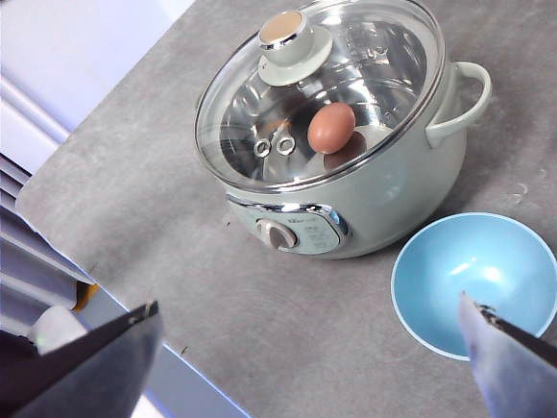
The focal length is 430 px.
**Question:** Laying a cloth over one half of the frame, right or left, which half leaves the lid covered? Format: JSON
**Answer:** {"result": "right"}

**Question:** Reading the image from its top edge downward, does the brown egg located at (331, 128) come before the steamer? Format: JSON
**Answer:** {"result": "yes"}

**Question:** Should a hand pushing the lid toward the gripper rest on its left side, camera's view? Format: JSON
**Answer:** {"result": "no"}

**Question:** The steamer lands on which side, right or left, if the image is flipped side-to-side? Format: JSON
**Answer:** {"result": "left"}

